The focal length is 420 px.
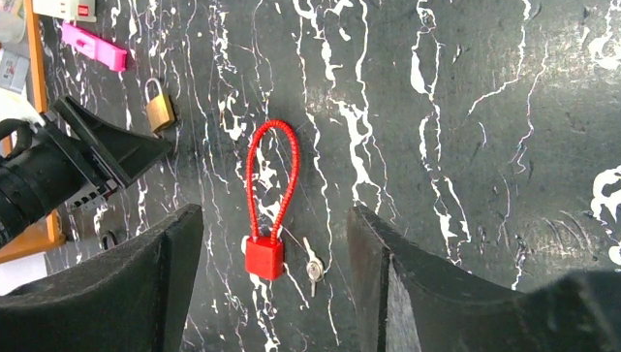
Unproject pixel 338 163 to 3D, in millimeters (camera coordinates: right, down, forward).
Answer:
(21, -10, 326)

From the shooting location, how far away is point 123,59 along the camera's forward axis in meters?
0.481

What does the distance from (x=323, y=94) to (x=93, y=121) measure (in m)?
0.219

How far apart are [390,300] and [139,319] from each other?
0.051m

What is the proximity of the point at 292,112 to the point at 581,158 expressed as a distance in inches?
7.99

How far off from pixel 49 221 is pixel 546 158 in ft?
2.263

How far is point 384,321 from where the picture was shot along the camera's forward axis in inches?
3.56

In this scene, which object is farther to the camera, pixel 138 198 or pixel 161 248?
pixel 138 198

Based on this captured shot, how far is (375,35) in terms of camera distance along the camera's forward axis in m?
0.289

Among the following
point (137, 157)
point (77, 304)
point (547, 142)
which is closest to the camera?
point (77, 304)

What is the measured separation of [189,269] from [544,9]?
0.738 feet

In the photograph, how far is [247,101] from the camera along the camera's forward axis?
374 mm

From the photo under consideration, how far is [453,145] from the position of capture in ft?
0.885

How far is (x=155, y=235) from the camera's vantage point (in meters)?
0.107

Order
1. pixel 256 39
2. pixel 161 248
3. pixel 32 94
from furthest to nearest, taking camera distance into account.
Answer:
1. pixel 32 94
2. pixel 256 39
3. pixel 161 248

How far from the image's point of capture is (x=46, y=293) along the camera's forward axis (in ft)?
0.225

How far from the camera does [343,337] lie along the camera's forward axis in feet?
1.153

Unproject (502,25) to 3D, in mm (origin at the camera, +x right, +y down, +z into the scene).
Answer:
(110, -86, 241)

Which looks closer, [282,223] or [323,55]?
[323,55]

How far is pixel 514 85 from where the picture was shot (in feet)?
0.796

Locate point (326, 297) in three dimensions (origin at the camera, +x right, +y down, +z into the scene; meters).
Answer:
(0.013, 0.101, 0.355)

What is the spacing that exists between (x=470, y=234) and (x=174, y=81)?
323mm

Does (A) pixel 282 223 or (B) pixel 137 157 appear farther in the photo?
(B) pixel 137 157
